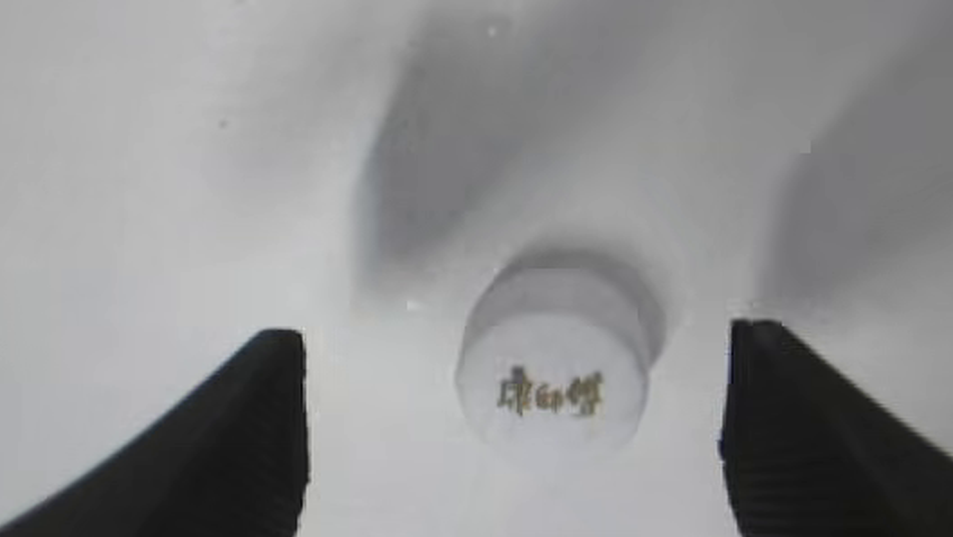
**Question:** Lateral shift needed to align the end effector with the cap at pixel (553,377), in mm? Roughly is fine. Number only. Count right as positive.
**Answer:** 5

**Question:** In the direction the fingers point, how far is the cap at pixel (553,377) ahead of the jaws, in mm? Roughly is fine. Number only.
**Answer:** 7

